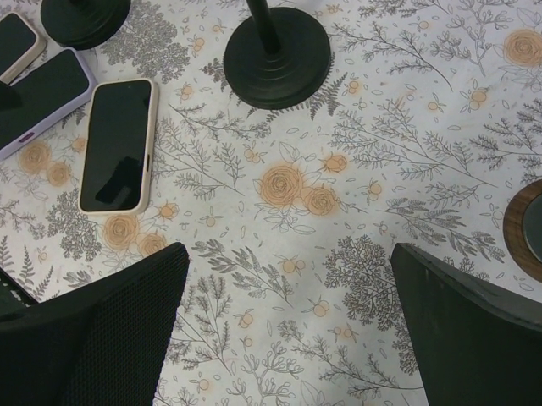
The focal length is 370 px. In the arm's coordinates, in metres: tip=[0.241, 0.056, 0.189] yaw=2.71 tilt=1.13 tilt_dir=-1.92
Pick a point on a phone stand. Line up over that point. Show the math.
Phone stand: pixel (277, 54)
Going straight down, the gripper lands at: (329, 277)
Error right in the picture: about -0.044 m
Error up in the picture: about 0.217 m
Picture right, in the arm's axes = (cos(yaw), sin(yaw)) = (cos(2.71), sin(2.71)) = (-0.908, 0.418)
Picture up, in the arm's axes = (-sin(yaw), cos(yaw)) = (-0.418, -0.908)
Move = error right * picture right + error up * picture up = -0.044 * (-0.908, 0.418) + 0.217 * (-0.418, -0.908) = (-0.051, -0.215) m
New position = tip + move = (0.241, 0.056) + (-0.051, -0.215) = (0.190, -0.159) m
Distance to move = sqrt((-0.051)^2 + (-0.215)^2) = 0.221 m
Lined up before the move (within 0.02 m)? 0.221 >= 0.02, so no
